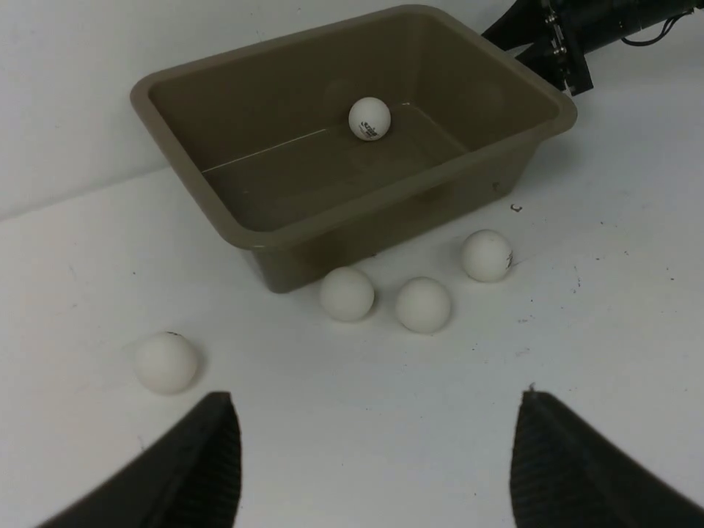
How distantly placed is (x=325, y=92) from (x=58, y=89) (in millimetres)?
230

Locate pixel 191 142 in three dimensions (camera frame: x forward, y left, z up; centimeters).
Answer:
(57.3, 13.8, 10.4)

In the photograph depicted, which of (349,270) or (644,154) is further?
(644,154)

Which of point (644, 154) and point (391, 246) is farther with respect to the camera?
point (644, 154)

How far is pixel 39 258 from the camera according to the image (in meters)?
0.535

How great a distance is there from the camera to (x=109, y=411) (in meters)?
0.438

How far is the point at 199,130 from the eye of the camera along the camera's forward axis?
0.571m

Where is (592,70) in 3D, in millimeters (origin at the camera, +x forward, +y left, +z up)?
(788, -285, 230)

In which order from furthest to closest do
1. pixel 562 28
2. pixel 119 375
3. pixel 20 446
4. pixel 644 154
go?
pixel 644 154
pixel 562 28
pixel 119 375
pixel 20 446

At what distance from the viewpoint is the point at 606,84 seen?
0.767 m

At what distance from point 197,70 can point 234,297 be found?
0.611 ft

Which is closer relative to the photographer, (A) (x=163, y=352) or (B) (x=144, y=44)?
(A) (x=163, y=352)

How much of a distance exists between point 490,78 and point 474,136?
2.34 inches

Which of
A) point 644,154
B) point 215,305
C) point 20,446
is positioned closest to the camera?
point 20,446

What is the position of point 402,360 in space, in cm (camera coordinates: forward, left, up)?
(47.4, -3.7, -7.0)

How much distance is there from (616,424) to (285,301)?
0.252 meters

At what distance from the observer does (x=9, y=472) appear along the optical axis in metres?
0.407

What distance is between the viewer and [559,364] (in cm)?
48.2

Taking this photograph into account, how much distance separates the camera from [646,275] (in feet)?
1.803

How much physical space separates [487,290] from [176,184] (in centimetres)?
29.3

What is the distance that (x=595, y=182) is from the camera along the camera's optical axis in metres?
0.635

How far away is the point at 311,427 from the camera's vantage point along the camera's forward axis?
43.3cm

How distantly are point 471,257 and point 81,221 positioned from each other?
0.328 m
